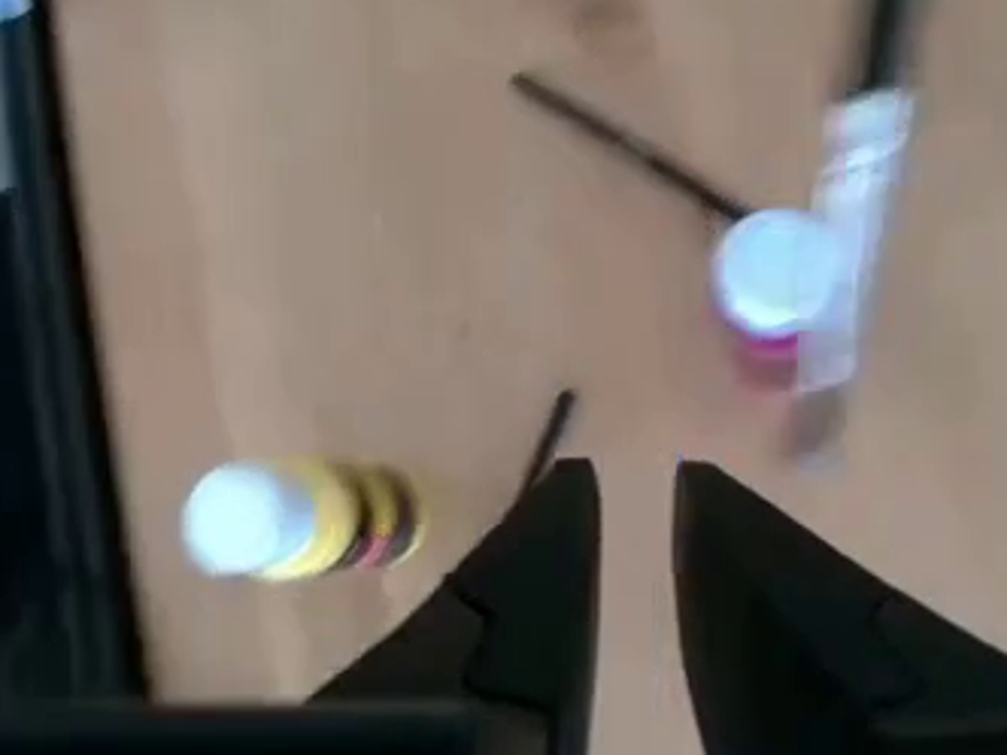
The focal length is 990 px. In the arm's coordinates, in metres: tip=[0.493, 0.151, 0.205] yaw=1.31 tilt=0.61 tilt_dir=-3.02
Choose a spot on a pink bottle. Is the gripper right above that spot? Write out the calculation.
Pink bottle: at (771, 280)
Spot straight below the gripper: (753, 525)
Gap right in the picture ≈ 0.012 m
Gap up in the picture ≈ 0.054 m
Picture right, in the arm's axes = (cos(yaw), sin(yaw)) = (cos(1.31), sin(1.31)) = (0.258, 0.966)
Picture up, in the arm's axes = (-sin(yaw), cos(yaw)) = (-0.966, 0.258)
Move = gap right * picture right + gap up * picture up = 0.012 * (0.258, 0.966) + 0.054 * (-0.966, 0.258) = (-0.049, 0.026) m
Target = tip + move = (0.493, 0.151) + (-0.049, 0.026) = (0.444, 0.177) m
Length of the move = sqrt((-0.049)^2 + 0.026^2) = 0.055 m
Lined up (within 0.02 m)? 0.055 >= 0.02, so no
